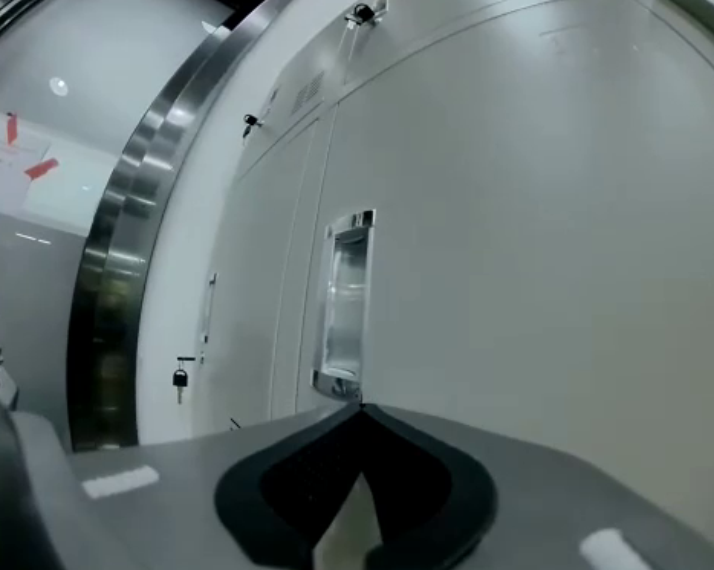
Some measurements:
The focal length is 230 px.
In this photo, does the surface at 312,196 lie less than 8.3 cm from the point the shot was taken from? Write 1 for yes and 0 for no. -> 0
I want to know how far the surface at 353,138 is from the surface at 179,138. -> ~438 mm.
